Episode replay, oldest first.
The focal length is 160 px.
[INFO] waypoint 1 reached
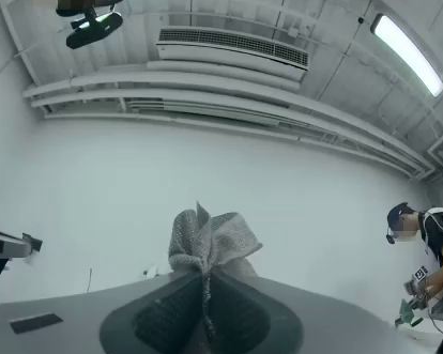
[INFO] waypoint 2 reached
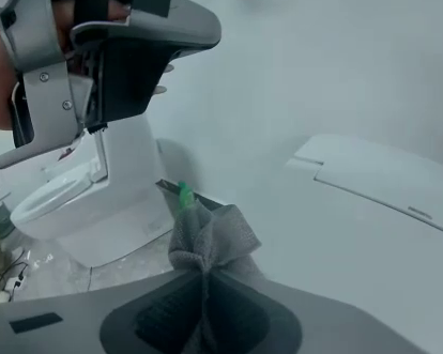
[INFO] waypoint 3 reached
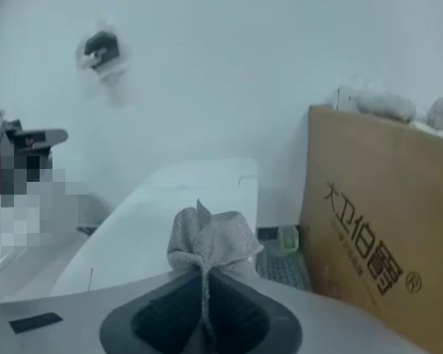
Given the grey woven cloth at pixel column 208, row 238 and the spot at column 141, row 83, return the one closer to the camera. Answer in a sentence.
The grey woven cloth at pixel column 208, row 238 is nearer.

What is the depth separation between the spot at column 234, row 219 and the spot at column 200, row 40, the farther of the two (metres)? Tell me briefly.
0.39 m more distance.

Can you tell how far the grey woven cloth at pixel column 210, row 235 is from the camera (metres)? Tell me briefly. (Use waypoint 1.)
Around 0.12 m.

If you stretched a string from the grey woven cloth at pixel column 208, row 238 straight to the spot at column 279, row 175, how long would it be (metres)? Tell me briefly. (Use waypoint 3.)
Best guess: 0.67 m.

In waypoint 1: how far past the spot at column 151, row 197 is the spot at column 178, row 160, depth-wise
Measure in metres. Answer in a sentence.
The spot at column 178, row 160 sits 0.25 m further back.

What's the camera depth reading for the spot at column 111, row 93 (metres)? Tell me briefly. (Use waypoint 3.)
About 0.64 m from the camera.

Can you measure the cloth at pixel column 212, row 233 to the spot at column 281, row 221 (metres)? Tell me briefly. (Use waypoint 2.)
approx 0.08 m

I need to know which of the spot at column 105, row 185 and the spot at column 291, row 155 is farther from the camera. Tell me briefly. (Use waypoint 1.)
The spot at column 291, row 155.

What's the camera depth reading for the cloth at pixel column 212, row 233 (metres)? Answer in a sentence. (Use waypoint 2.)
It's 0.12 m away.

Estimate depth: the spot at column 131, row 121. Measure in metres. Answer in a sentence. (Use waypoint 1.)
The depth is 1.74 m.

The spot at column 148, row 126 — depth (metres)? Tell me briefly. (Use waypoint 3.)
Around 0.70 m.

